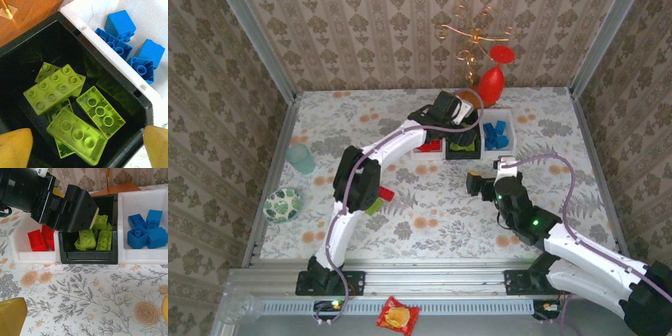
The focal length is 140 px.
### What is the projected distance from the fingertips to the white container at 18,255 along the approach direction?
About 0.215 meters

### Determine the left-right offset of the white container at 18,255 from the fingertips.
Left 0.173 meters

